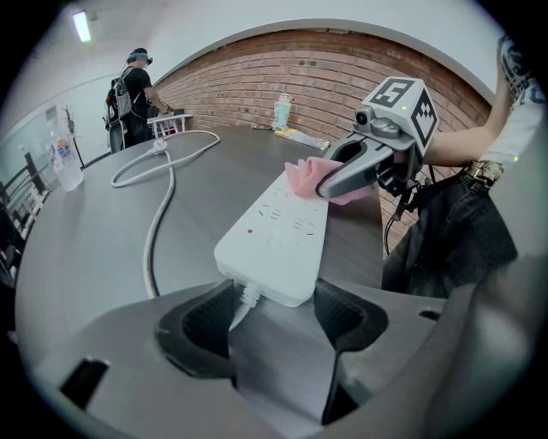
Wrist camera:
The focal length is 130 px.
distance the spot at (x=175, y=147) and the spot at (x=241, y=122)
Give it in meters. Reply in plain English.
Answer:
The distance from the spot at (x=175, y=147) to the spot at (x=241, y=122) is 0.868 m.
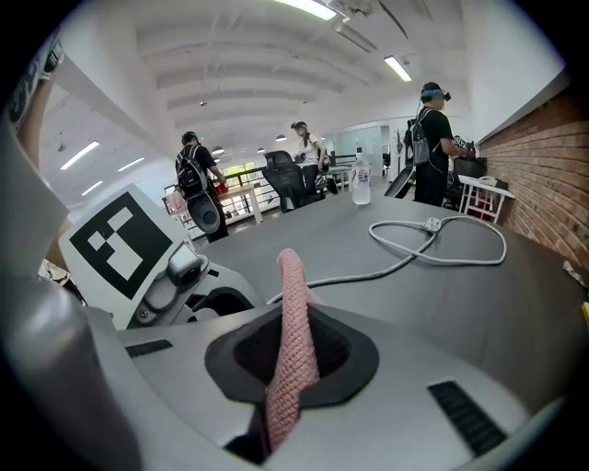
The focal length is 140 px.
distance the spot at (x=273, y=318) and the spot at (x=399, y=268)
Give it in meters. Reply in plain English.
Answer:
The distance from the spot at (x=273, y=318) to the spot at (x=399, y=268) is 0.240 m.
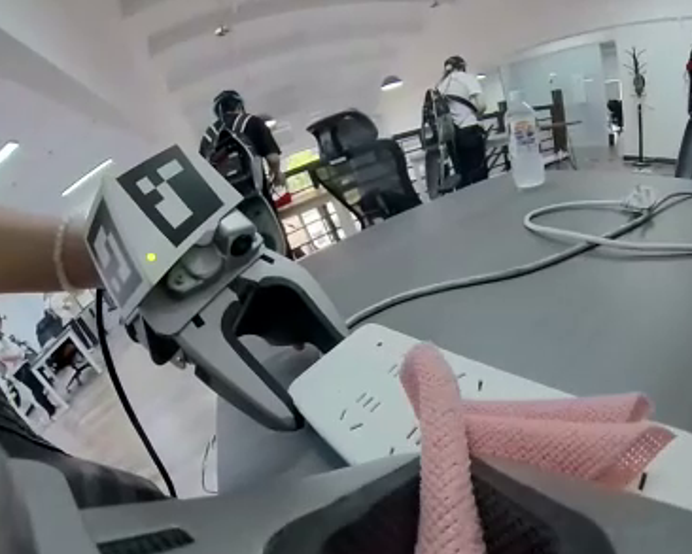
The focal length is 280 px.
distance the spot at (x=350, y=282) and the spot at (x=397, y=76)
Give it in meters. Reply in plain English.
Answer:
The distance from the spot at (x=350, y=282) to the spot at (x=397, y=76) is 5.839 m.
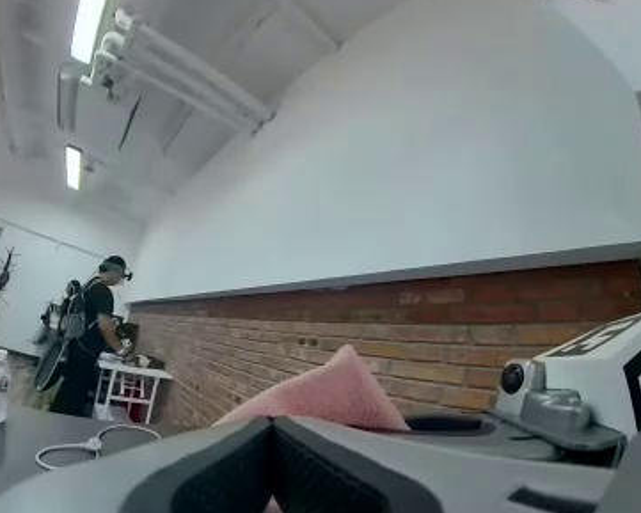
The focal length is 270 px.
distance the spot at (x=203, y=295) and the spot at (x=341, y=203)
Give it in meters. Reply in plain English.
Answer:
The distance from the spot at (x=203, y=295) to the spot at (x=341, y=203) is 1.276 m.
